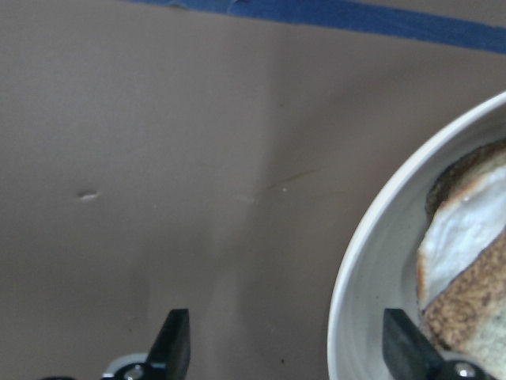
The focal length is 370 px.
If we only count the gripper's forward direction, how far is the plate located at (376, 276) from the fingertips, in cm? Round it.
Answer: 1 centimeter
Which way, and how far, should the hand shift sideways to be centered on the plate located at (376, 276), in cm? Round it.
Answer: 4 centimeters to the right
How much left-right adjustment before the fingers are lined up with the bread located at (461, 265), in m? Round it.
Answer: 0.07 meters to the right
